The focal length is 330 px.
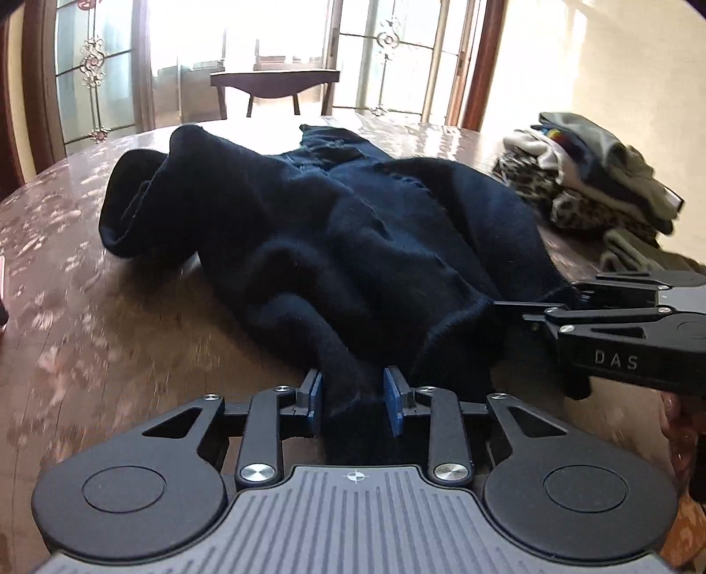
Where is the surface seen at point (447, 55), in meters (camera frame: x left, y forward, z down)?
(-0.735, 2.028, -1.876)

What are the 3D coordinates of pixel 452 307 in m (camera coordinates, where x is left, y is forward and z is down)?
(-0.047, 0.155, 0.006)

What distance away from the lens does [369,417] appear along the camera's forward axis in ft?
0.45

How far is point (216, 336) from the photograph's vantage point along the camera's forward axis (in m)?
0.18

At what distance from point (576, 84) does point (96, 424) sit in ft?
7.67

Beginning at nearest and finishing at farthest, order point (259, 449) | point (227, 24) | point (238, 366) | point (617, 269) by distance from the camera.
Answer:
point (259, 449)
point (238, 366)
point (617, 269)
point (227, 24)

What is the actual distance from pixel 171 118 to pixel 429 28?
2.08 m

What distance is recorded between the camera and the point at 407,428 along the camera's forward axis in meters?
0.10

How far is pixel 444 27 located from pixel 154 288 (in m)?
2.73

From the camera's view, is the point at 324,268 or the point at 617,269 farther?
the point at 617,269

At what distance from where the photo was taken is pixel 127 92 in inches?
66.85

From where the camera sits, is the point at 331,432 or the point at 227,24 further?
the point at 227,24

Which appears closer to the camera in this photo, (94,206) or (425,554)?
(425,554)

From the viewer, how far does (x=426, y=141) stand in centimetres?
59.0

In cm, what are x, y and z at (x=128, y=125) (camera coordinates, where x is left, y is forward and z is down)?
(172.8, 186.4, -130.9)

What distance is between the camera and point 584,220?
32.8cm

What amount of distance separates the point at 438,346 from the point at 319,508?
0.10m

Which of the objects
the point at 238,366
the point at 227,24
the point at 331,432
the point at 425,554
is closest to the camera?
the point at 425,554

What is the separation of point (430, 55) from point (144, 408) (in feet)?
9.02

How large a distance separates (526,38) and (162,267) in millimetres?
2644

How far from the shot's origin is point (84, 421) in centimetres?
12.4

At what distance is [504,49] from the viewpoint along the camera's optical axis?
5.978ft

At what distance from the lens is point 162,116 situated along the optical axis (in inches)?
76.42
